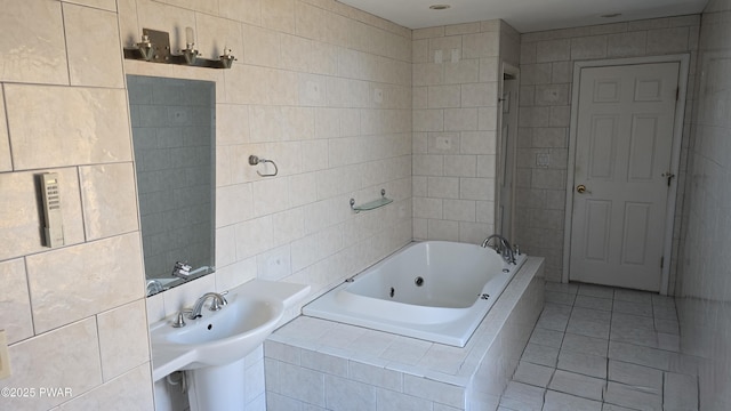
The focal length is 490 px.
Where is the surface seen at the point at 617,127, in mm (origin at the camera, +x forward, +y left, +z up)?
(4398, -2280, 708)

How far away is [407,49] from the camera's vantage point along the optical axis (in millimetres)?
4078

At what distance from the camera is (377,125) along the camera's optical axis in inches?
146

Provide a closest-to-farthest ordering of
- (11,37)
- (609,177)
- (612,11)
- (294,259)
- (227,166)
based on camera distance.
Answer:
(11,37)
(227,166)
(294,259)
(612,11)
(609,177)

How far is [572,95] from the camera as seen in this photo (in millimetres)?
4512

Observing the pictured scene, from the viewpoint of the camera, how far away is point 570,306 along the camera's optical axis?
168 inches

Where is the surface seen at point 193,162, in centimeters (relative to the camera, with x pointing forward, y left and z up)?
(219, 77, 19)

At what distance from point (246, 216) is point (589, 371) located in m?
2.44

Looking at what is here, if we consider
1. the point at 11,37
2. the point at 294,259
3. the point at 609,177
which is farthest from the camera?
the point at 609,177

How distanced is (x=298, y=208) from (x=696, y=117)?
10.5 ft

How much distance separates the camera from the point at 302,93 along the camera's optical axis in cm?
283

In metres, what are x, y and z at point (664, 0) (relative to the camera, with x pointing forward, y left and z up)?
(3.48, -2.14, 1.47)

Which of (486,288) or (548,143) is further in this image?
(548,143)

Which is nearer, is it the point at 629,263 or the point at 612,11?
the point at 612,11

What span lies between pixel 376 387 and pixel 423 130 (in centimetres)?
250

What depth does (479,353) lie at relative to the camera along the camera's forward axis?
2.43 metres

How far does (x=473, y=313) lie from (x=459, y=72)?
2.09 meters

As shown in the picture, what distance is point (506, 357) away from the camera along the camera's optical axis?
2.96 m

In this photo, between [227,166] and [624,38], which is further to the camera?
[624,38]

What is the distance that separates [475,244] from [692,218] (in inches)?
61.5

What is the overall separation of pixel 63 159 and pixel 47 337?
0.41 m

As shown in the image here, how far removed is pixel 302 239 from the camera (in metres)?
2.93

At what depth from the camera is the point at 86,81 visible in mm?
1149
